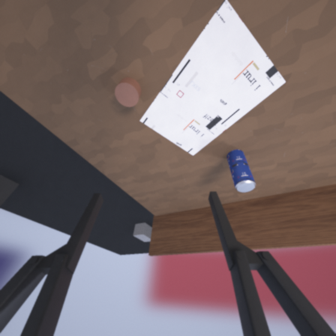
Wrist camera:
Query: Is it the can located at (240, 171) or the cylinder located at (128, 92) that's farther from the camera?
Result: can
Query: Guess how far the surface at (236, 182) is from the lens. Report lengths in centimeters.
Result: 42.9
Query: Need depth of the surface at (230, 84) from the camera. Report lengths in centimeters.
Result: 35.8
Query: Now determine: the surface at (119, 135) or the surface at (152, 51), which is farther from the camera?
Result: surface at (119, 135)
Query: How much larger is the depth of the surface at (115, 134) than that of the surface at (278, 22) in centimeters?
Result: 20.9
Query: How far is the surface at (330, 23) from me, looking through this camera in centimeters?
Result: 27.5
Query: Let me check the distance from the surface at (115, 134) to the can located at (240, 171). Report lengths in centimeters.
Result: 39.1
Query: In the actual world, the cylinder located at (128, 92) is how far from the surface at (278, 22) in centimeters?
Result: 31.2
